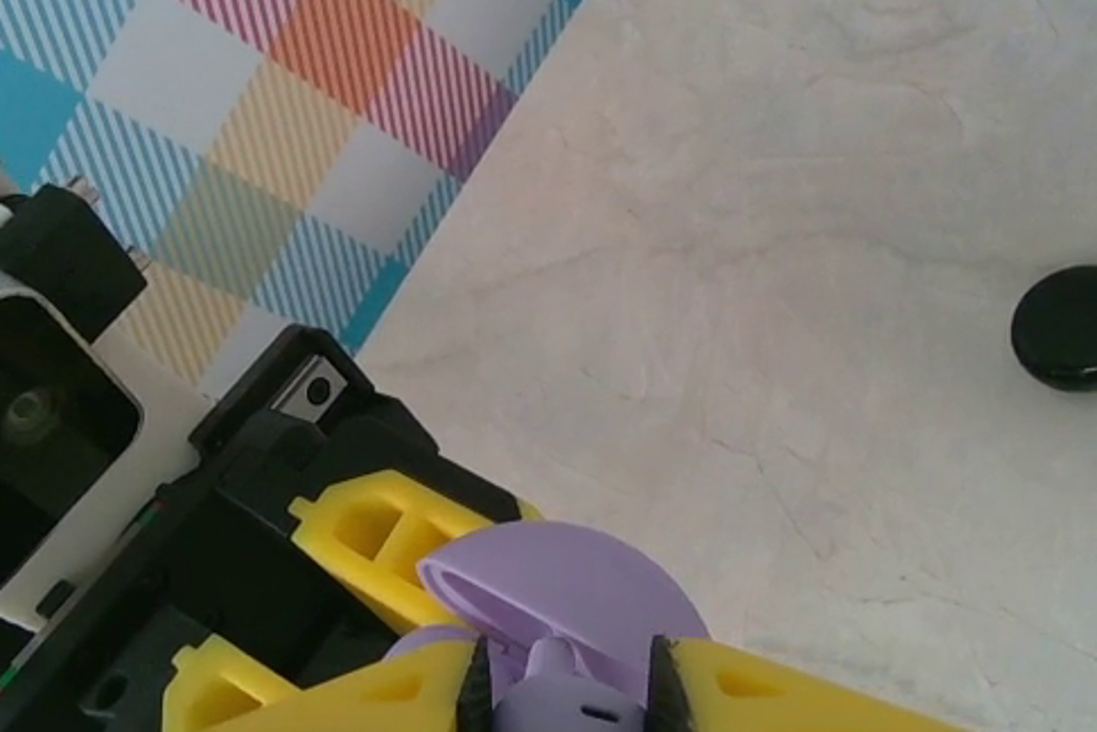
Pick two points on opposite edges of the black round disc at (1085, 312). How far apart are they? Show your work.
Physical span ~ 4.7 cm
Edge pixels: (1085, 267), (1085, 389)
Span in pixels = 389 - 267 = 122 px
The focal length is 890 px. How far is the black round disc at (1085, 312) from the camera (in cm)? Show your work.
Distance from the camera = focal length * physical span / span in pixels = 890 * 4.7 / 122 = 34.3 cm
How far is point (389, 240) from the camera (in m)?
0.76
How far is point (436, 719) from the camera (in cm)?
7.1
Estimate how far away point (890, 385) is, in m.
0.39
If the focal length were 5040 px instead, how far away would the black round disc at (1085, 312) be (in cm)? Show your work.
Distance from the camera = focal length * physical span / span in pixels = 5040 * 4.7 / 122 = 194.2 cm
